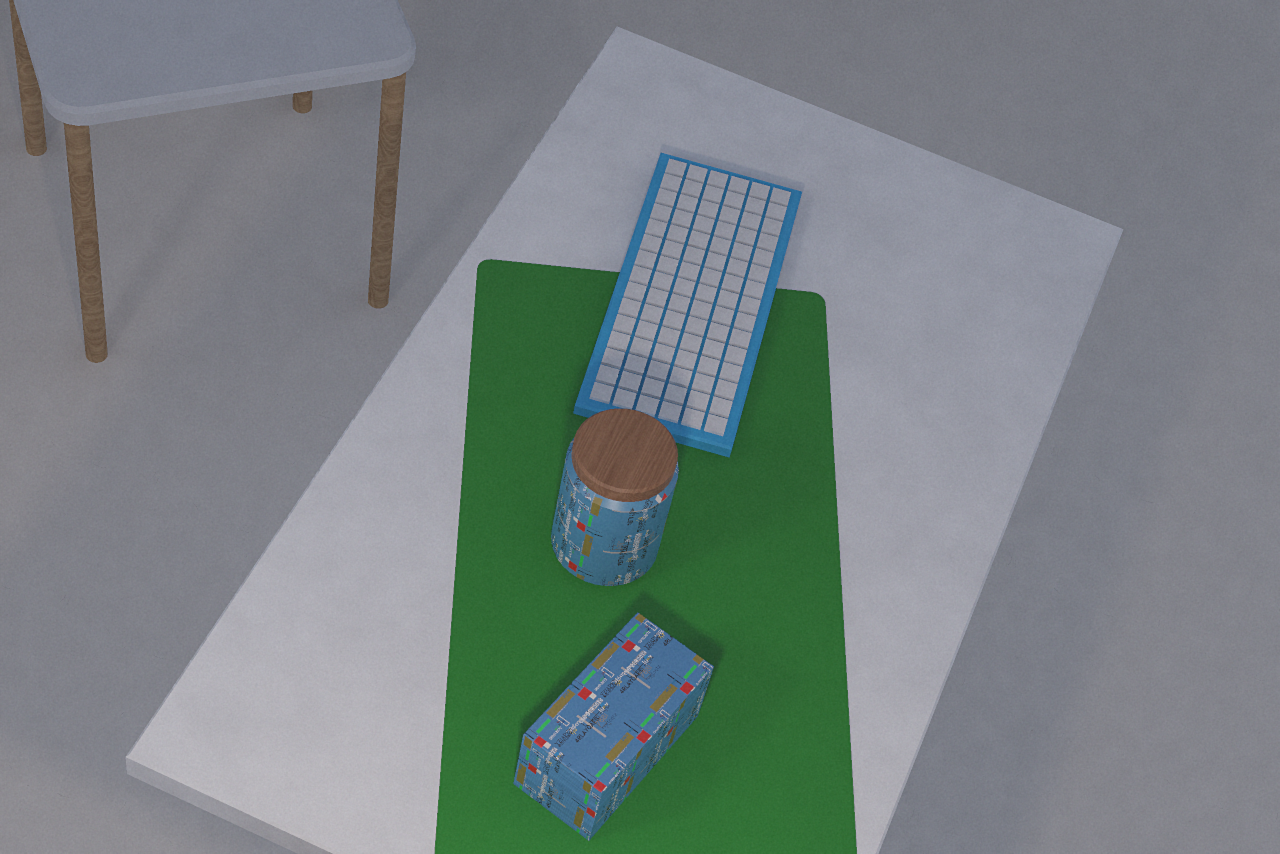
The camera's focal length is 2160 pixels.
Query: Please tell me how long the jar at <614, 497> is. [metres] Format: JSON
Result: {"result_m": 0.14}
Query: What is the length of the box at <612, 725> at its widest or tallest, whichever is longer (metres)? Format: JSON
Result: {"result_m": 0.15}
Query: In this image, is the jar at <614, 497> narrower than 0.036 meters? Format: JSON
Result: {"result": false}
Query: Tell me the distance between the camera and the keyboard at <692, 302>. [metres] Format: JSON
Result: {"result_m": 1.81}
